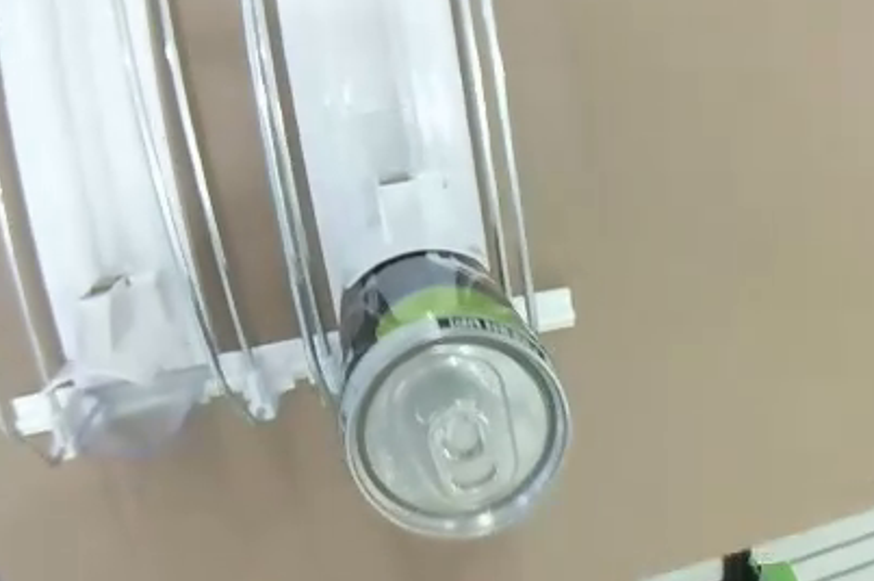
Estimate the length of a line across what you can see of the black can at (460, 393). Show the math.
Real size ≈ 5.3 cm
Endpoints: (339, 393), (562, 393)
Apparent size = 562 - 339 = 223 px
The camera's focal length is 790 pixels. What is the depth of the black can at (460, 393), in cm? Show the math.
Depth = focal length * real size / apparent size = 790 * 5.3 / 223 = 18.8 cm
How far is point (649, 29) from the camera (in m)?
0.304
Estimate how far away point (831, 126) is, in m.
0.332
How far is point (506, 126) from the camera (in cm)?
30.8
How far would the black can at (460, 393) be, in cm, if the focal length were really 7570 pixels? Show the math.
Depth = focal length * real size / apparent size = 7570 * 5.3 / 223 = 179.9 cm
